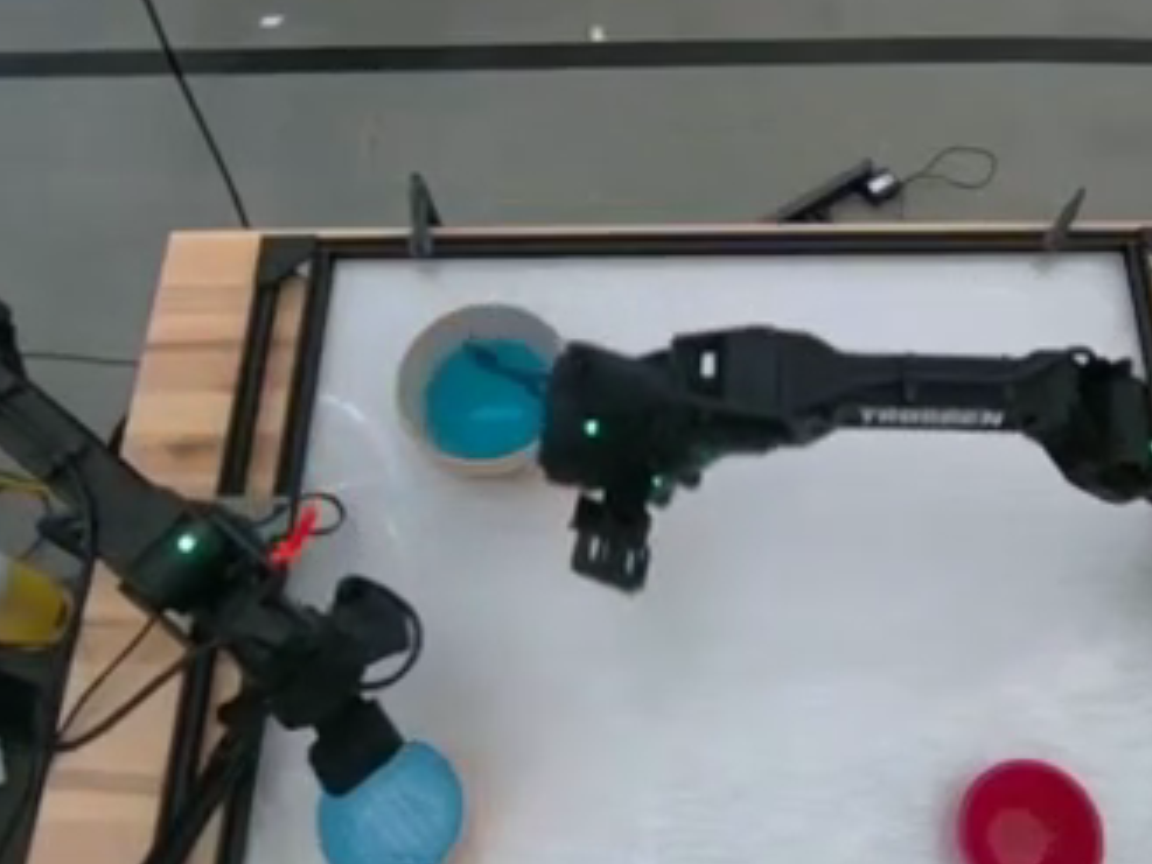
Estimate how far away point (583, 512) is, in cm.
83.1
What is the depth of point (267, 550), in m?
0.75
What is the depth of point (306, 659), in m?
0.71
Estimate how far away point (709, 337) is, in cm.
73.7
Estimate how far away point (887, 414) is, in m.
0.71
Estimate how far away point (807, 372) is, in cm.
70.4
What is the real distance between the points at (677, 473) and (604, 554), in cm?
7.7
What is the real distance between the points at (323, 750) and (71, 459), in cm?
25.8
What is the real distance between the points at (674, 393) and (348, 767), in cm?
34.8
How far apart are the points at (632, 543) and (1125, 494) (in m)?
0.34
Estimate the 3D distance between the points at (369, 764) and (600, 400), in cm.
31.4
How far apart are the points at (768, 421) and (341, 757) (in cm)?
38.3
